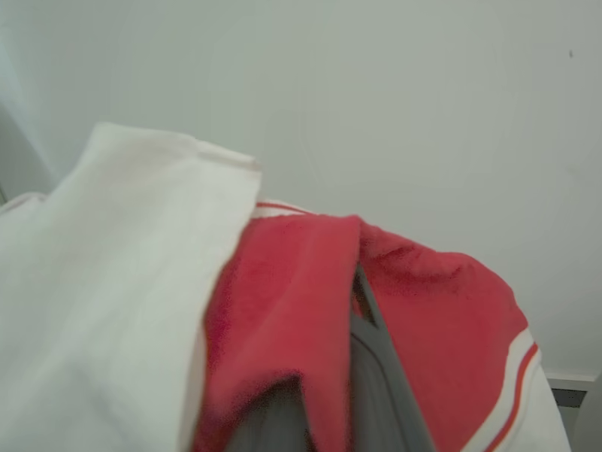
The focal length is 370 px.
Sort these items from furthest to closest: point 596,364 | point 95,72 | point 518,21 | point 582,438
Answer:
point 95,72
point 596,364
point 518,21
point 582,438

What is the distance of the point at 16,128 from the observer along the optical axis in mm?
920

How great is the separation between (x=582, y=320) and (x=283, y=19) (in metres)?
0.678

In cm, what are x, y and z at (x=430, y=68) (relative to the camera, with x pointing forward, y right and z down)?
(51.6, 18.3, -22.5)

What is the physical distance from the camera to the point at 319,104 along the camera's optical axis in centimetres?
60.1

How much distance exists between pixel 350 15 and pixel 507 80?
0.239 m

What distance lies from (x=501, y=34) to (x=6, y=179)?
1171 millimetres

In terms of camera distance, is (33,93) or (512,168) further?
(33,93)

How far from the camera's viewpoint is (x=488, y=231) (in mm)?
561

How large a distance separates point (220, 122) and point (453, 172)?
1.364 feet

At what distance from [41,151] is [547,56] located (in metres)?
1.036

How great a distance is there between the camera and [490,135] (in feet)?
1.679

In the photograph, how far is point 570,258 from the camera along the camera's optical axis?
523 mm

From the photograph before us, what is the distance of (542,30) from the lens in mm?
444

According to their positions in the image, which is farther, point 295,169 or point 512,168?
point 295,169

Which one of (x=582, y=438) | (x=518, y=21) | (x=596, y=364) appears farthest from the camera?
(x=596, y=364)

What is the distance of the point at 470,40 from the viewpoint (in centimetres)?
48.2

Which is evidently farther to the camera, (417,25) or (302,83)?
(302,83)

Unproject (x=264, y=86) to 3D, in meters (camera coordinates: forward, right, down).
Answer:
(0.629, -0.061, -0.230)

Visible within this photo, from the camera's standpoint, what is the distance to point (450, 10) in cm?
48.0

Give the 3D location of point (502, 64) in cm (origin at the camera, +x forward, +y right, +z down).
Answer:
(47.6, 27.0, -21.8)

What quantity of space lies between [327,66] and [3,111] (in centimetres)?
81.0

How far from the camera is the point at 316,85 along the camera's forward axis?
0.592 metres
